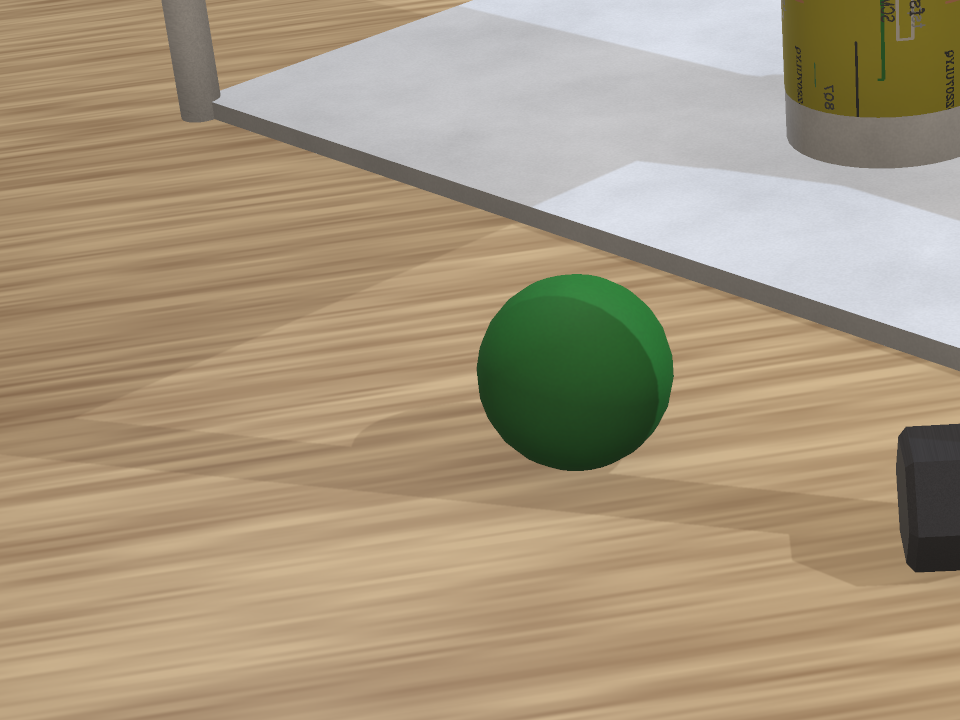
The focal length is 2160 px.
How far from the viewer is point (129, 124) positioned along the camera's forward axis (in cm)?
71.3

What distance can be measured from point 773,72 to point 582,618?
0.985ft

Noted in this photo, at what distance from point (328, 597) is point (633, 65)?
30.6cm

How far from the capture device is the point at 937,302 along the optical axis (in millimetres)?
519

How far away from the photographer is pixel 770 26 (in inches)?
28.28

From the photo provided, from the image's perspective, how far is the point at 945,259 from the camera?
540 millimetres

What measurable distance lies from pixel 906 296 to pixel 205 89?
27.4 cm

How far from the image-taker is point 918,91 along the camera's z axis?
0.587 m

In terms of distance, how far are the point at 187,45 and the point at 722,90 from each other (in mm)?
173

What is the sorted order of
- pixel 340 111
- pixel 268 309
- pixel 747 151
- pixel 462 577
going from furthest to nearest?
pixel 340 111 → pixel 747 151 → pixel 268 309 → pixel 462 577

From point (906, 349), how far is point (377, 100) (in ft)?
0.787

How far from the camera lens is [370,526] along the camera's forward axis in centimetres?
46.2

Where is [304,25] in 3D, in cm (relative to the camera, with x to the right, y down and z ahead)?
(-6.4, -12.3, 79.2)

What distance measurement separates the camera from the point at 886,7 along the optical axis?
1.892 feet

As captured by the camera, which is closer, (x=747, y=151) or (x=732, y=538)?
(x=732, y=538)

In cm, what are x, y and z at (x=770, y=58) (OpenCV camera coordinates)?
(9.3, -9.6, 68.9)

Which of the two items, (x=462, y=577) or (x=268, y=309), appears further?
(x=268, y=309)

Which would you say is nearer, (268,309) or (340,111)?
(268,309)

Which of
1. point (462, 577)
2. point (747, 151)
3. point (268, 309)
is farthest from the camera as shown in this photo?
point (747, 151)

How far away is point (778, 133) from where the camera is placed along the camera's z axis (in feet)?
2.065

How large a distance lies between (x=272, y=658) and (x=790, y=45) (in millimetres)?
266

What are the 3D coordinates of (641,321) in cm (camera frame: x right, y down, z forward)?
(3.4, -0.8, 45.8)

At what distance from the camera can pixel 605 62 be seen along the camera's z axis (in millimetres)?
702
